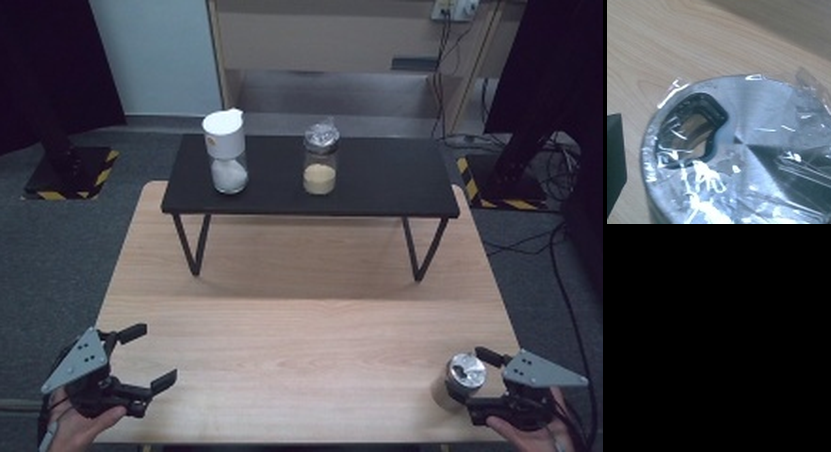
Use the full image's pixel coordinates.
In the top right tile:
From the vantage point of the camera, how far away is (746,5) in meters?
0.39

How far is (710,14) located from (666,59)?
0.303 ft

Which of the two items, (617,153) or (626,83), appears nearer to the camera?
(617,153)

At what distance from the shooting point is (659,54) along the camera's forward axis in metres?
0.32

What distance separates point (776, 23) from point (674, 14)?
12.0cm

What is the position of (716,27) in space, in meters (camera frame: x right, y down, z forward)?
(-0.003, -0.096, 0.354)

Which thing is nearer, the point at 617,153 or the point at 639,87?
the point at 617,153

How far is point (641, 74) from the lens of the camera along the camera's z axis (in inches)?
11.85

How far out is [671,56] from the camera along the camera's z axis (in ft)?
1.05

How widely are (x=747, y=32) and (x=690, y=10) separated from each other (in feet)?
0.26

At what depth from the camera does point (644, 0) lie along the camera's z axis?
39.3 centimetres

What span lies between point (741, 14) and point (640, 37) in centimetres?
12.2

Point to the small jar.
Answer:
(747, 174)

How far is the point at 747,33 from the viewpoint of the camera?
0.35 meters

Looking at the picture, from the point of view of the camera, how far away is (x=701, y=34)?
34.4 cm

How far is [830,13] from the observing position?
0.38 m

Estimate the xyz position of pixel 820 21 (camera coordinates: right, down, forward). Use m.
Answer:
(0.118, -0.105, 0.362)
